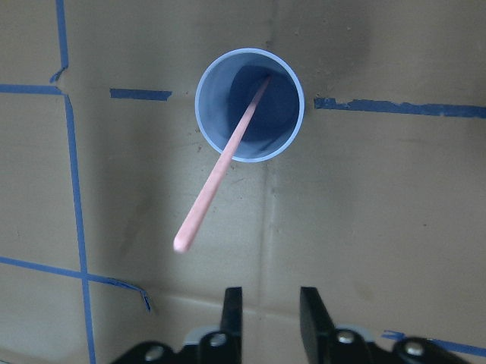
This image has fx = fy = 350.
Report fingertip-to-cup near <282, 114> range.
Options: 46.4 centimeters | 22.4 centimeters
22.4 centimeters
